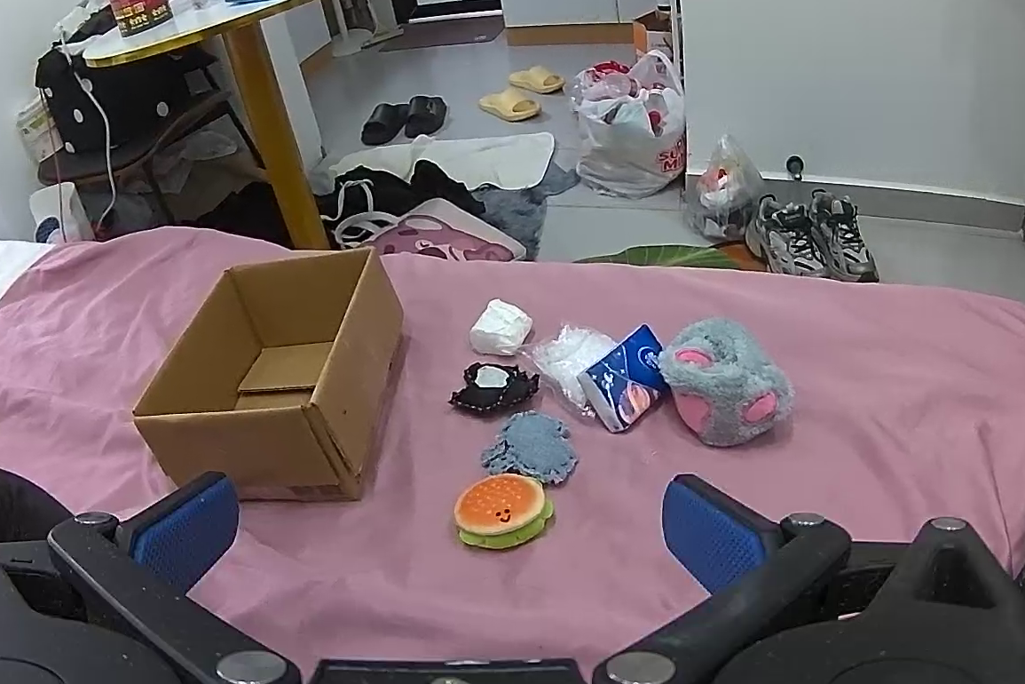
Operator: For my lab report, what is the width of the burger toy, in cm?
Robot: The burger toy: about 6.4 centimeters.
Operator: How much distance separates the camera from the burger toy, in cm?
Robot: It's roughly 40.2 centimeters from the lens.
